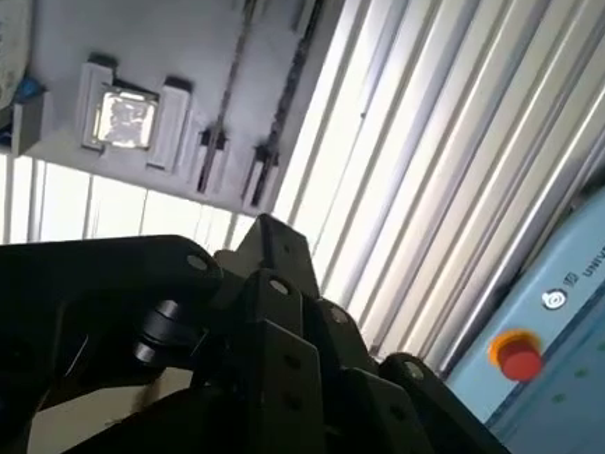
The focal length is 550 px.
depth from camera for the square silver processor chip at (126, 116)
approximately 34.0cm

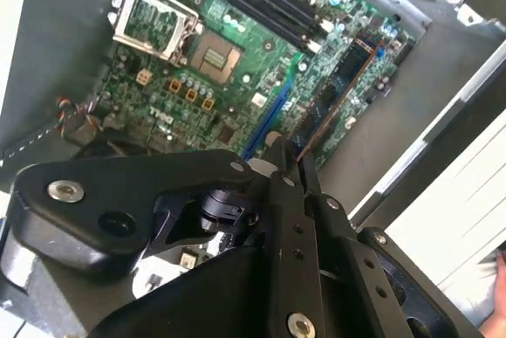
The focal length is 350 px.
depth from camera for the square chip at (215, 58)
approximately 33.6cm

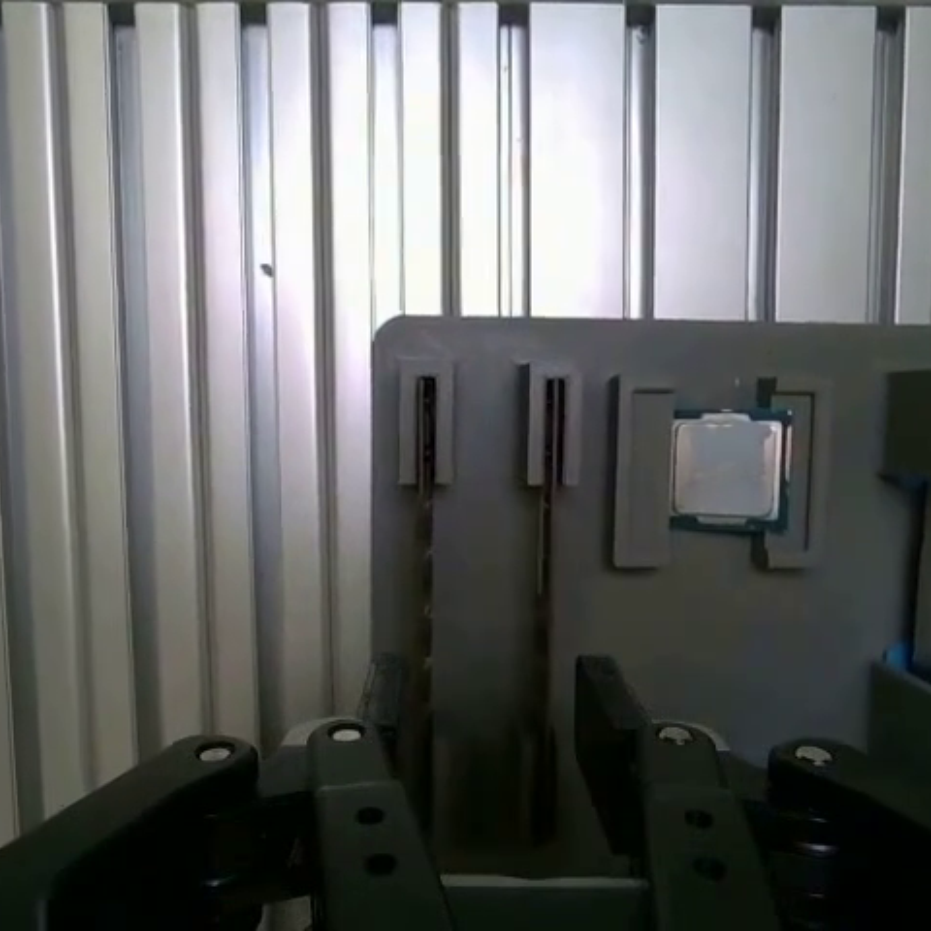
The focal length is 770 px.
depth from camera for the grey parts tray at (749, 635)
approximately 24.1cm

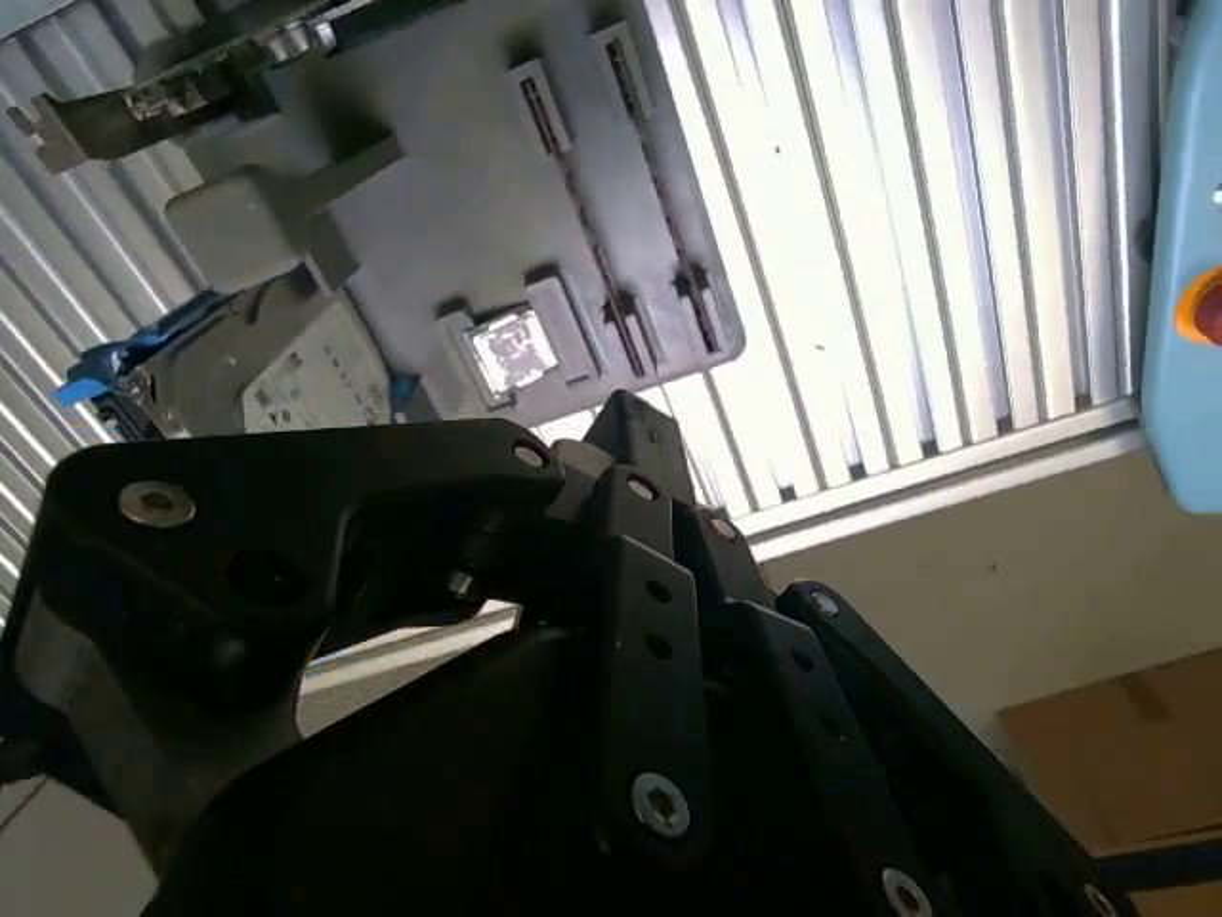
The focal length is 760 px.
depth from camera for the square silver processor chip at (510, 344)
approximately 36.3cm

